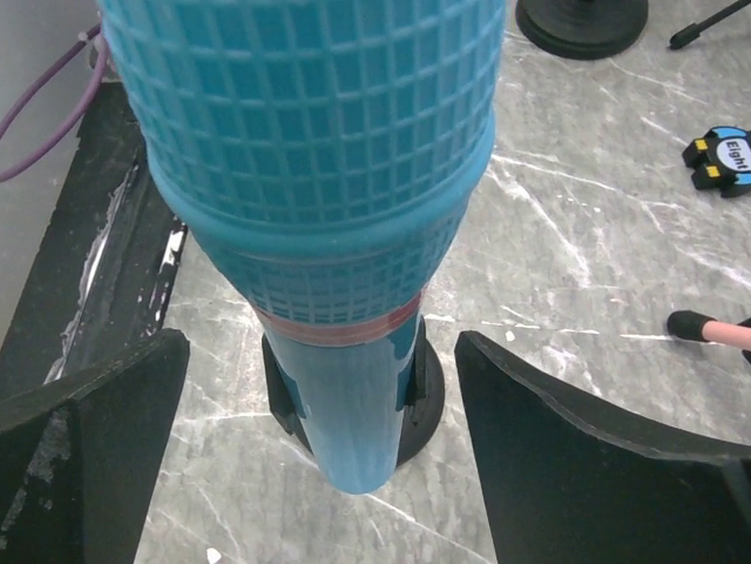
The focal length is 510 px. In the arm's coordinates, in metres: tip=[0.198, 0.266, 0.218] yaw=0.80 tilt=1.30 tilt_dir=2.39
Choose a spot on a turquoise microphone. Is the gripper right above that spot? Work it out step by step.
Turquoise microphone: pixel (317, 200)
Spot straight below the gripper: (352, 438)
Gap right in the image ≈ 0.010 m (measured in the arm's xy plane; from this camera angle, the point appears left of the landing spot)
Gap up in the image ≈ -0.009 m (measured in the arm's xy plane; from this camera angle, the point appears above the landing spot)
Image right, in the arm's axes = (cos(yaw), sin(yaw)) = (cos(0.80), sin(0.80)) = (0.697, 0.717)
Image up, in the arm's axes = (-sin(yaw), cos(yaw)) = (-0.717, 0.697)
Move = gap right · image right + gap up · image up = 0.010 · (0.697, 0.717) + (-0.009) · (-0.717, 0.697) = (0.013, 0.001) m
Target = tip + move = (0.198, 0.266) + (0.013, 0.001) = (0.211, 0.267) m
Distance to move = √(0.013² + 0.001²) = 0.013 m
Lined up (within 0.02 m)? 0.013 < 0.02, so yes
